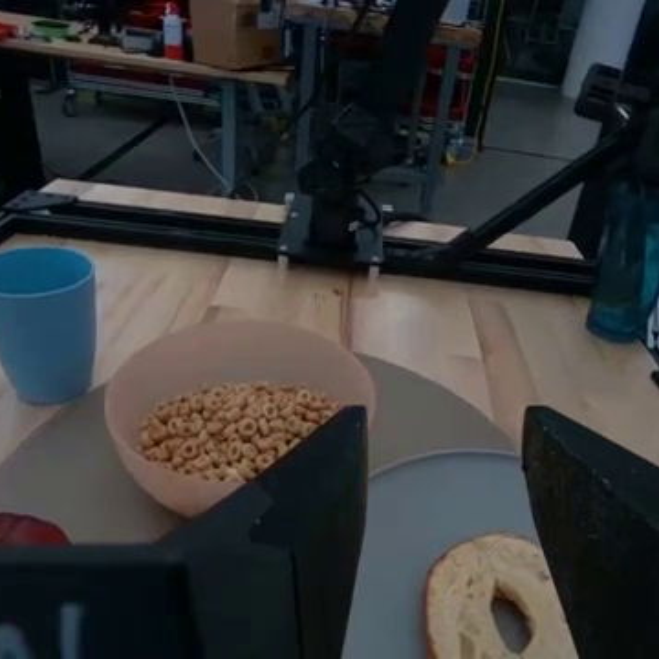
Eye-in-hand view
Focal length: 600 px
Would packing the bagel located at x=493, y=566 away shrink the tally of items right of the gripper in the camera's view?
Yes

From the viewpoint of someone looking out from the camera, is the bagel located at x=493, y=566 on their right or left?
Right

